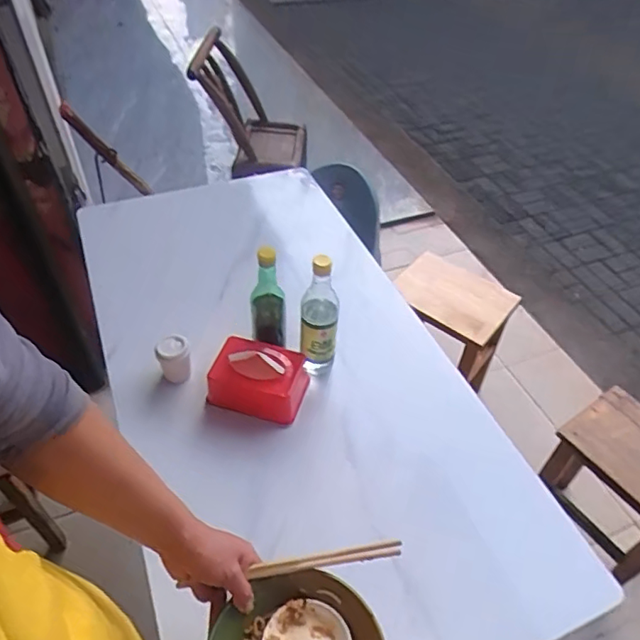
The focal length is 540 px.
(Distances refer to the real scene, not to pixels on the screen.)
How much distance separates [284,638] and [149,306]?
0.97 meters

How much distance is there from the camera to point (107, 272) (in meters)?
1.45

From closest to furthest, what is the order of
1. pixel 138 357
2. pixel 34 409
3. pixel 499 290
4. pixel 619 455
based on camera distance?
pixel 34 409 → pixel 619 455 → pixel 138 357 → pixel 499 290

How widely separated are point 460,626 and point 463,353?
856 millimetres

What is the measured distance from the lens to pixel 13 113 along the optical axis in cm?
125.7

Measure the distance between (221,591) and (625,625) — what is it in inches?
45.63

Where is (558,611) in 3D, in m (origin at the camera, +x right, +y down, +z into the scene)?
(0.322, 0.393, 0.732)

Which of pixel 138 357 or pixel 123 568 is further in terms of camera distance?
pixel 138 357

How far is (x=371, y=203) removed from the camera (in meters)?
2.03

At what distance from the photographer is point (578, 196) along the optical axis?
2.49 m

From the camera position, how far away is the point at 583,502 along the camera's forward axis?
1.45 metres

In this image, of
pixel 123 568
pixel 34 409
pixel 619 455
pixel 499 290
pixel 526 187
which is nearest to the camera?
pixel 34 409

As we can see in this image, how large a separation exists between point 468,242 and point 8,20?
6.558 feet

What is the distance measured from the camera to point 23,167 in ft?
4.32

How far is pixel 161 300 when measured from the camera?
1408 millimetres

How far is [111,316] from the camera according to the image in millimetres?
1411

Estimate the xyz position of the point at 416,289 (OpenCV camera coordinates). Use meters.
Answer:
(0.279, -0.089, 1.566)

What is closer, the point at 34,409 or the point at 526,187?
the point at 34,409

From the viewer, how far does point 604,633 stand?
1.29m

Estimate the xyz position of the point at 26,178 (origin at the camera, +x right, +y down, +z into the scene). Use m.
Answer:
(-0.717, -0.346, 1.328)

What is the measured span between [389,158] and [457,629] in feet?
8.07

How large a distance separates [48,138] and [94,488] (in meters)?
1.09

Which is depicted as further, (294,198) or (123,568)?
(294,198)
